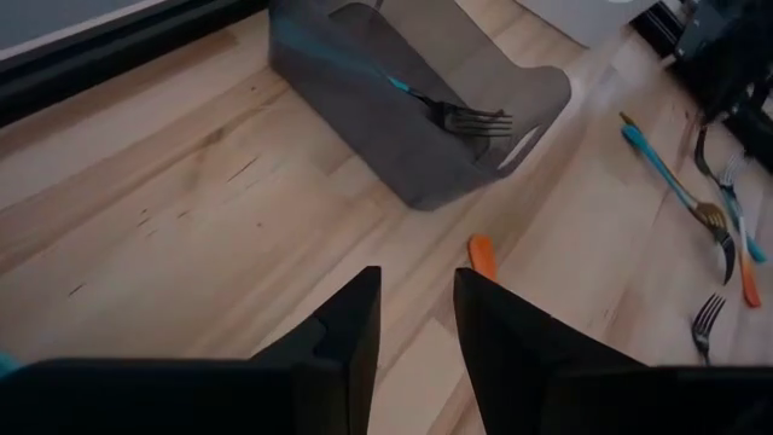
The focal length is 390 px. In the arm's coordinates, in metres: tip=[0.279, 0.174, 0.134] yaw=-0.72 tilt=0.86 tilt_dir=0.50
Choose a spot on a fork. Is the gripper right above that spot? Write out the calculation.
Fork: at (707, 315)
Going straight down, the gripper lands at: (317, 350)
Error right in the image ≈ 0.388 m
Error up in the image ≈ 0.048 m
Image right, in the arm's axes = (cos(yaw), sin(yaw)) = (cos(-0.72), sin(-0.72)) = (0.752, -0.659)
Image up, in the arm's axes = (-sin(yaw), cos(yaw)) = (0.659, 0.752)
Move = error right × image right + error up × image up = 0.388 × (0.752, -0.659) + 0.048 × (0.659, 0.752) = (0.323, -0.220) m
Goal = tip + move = (0.279, 0.174) + (0.323, -0.220) = (0.602, -0.046) m
Distance to move = √(0.323² + (-0.220)²) = 0.391 m
Lined up (within 0.02 m)? 0.391 ≥ 0.02, so no
